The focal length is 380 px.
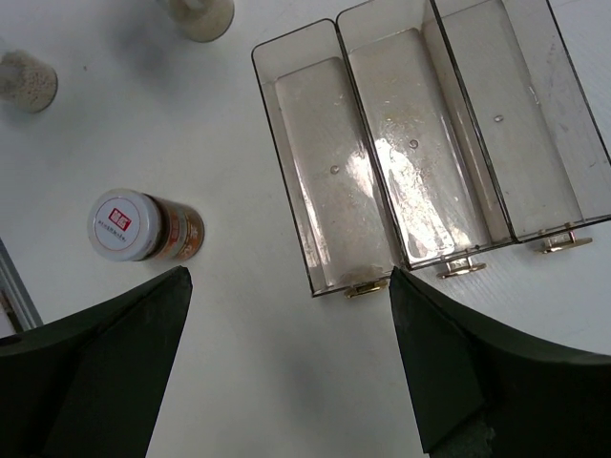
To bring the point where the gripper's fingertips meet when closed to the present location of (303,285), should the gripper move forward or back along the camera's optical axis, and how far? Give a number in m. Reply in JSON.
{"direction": "forward", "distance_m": 0.218}

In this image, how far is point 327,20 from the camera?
0.316m

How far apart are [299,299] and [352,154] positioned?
0.497 ft

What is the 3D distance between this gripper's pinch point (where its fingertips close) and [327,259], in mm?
216

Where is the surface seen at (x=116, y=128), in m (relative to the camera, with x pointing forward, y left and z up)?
(0.427, 0.217, 0.123)

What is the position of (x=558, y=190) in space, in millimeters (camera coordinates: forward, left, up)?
(324, -222, 39)

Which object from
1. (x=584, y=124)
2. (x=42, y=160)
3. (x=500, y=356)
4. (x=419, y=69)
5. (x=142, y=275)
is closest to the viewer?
(x=500, y=356)

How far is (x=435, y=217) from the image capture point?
345mm

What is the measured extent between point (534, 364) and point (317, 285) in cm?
30.9

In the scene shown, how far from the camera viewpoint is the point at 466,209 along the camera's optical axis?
34.0 cm

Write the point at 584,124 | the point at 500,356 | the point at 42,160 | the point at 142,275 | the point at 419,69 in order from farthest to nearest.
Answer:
1. the point at 42,160
2. the point at 142,275
3. the point at 419,69
4. the point at 584,124
5. the point at 500,356

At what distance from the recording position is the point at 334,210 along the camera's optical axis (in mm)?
366

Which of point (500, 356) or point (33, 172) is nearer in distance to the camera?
point (500, 356)

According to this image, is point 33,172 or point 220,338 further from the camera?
point 33,172

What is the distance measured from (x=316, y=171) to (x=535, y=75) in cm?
21.6

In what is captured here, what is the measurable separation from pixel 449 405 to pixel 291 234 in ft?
0.956

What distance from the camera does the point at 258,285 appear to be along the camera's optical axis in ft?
1.238

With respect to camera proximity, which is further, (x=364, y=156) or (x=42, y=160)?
(x=42, y=160)

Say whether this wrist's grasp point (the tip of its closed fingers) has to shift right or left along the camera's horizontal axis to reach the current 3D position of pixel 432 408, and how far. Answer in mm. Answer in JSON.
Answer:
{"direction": "right", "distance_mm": 41}

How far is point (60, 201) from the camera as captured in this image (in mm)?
437

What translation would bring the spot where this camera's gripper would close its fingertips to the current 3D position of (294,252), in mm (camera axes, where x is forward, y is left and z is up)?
(223, 5, -1)

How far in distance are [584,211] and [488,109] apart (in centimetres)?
12.1

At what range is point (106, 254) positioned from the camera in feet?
1.008

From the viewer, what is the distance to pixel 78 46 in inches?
17.61

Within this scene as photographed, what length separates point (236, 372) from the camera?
376 mm

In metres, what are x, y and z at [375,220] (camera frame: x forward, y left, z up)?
(0.357, -0.066, 0.013)

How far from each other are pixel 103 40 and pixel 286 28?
22.7 cm
